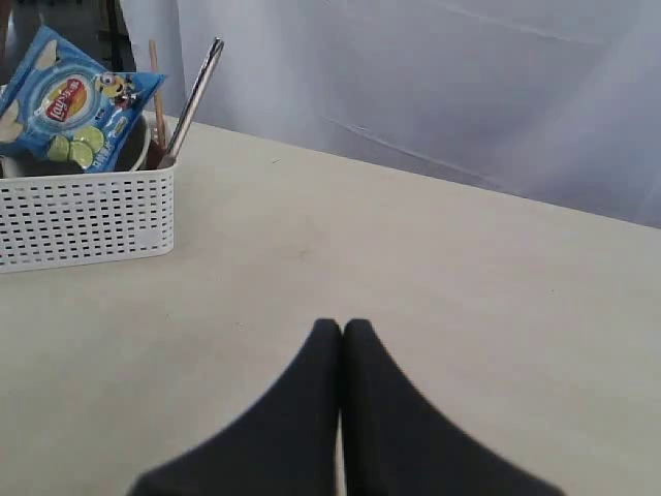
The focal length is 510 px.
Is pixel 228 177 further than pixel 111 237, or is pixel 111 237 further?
pixel 228 177

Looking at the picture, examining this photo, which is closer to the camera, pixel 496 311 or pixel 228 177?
pixel 496 311

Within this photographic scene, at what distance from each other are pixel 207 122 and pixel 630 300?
2.848 feet

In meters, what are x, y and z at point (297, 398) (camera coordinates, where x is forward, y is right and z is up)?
(0.080, -0.005, -0.027)

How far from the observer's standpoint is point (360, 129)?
3.282 ft

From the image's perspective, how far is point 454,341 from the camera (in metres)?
0.411

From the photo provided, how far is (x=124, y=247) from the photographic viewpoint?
0.466 m

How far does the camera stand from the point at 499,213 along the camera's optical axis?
0.619m

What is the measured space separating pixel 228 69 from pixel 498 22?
50.7cm

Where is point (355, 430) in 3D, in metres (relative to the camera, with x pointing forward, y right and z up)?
(0.080, 0.004, -0.031)

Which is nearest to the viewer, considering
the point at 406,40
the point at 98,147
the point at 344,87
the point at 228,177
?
the point at 98,147

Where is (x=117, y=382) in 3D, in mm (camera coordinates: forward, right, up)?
(349, -144, -105)

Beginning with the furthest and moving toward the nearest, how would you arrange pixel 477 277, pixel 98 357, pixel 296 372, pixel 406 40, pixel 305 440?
1. pixel 406 40
2. pixel 477 277
3. pixel 98 357
4. pixel 296 372
5. pixel 305 440

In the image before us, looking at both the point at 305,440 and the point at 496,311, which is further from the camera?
the point at 496,311

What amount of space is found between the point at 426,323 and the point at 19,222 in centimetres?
34.5

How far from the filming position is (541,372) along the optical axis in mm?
388

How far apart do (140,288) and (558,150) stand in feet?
2.424

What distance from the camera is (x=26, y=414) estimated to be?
0.321m

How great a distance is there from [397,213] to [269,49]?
0.529 metres

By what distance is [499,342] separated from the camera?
414 millimetres

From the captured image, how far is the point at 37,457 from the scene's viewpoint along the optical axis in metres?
0.297

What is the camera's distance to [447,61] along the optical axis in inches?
34.77

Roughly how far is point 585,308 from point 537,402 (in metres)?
0.143
